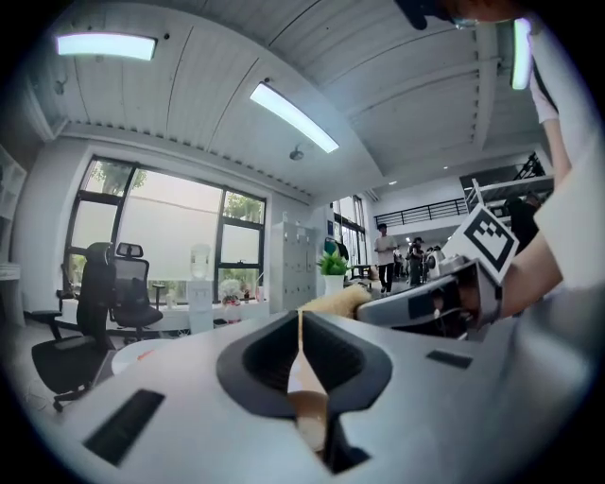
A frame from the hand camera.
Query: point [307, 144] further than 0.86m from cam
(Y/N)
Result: Y
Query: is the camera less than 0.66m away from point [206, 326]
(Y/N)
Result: N
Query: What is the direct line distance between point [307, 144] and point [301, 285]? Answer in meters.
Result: 2.49
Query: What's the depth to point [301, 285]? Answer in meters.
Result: 2.65
